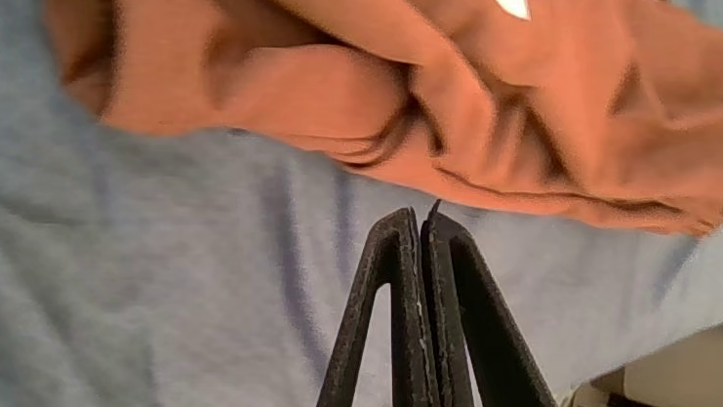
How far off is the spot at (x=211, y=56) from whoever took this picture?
approx. 7.5 inches
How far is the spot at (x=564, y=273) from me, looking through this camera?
approx. 16.3 inches
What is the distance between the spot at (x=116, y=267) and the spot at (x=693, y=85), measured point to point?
approx. 13.9 inches
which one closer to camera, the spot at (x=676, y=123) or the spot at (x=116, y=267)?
the spot at (x=116, y=267)
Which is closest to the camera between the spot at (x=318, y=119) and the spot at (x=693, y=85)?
the spot at (x=318, y=119)
